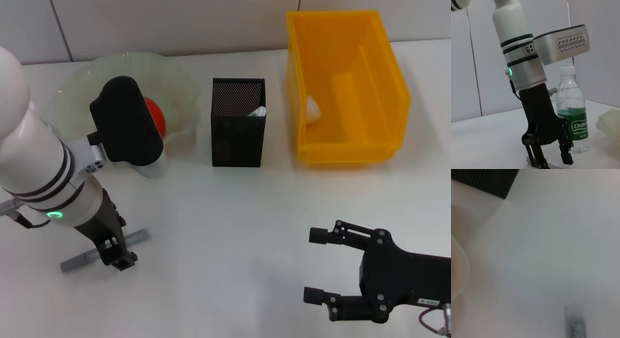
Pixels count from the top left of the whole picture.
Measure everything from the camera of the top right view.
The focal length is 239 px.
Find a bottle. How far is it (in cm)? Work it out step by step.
Position in the image: (571, 110)
Endpoints: (567, 66), (575, 153)
Size in the image = √((575 − 567)² + (153 − 66)²) = 87 px
Real size ≈ 17.5 cm
Depth = focal length × real size / size in the image = 239 × 17.5 / 87 = 48.1 cm
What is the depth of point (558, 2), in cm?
95.4
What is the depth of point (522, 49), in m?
0.386
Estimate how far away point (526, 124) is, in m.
0.719
